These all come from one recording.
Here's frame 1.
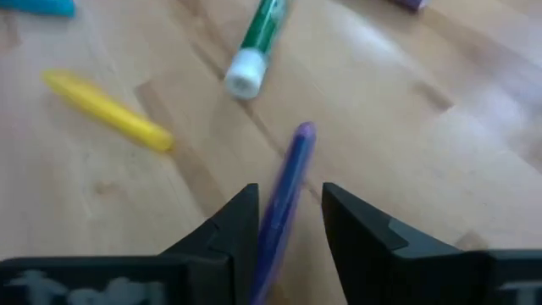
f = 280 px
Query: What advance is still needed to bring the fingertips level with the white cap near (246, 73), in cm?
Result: 4.1 centimeters
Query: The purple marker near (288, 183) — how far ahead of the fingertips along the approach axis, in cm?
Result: 1.0 centimeters
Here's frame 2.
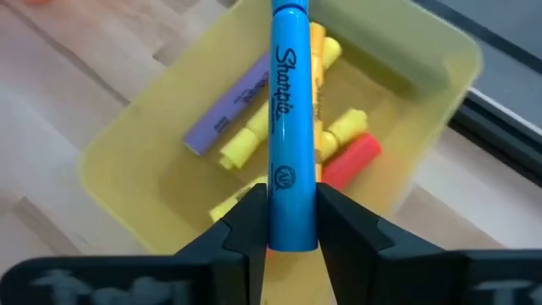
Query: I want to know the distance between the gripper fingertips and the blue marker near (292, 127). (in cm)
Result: 2.8 centimeters
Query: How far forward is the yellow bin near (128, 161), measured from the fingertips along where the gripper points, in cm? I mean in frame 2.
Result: 8.1 centimeters
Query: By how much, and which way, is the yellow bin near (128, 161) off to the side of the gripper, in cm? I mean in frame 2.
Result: 10.9 centimeters to the left
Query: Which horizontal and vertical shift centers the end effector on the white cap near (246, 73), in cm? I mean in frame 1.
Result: 2.2 centimeters to the left / 4.4 centimeters up
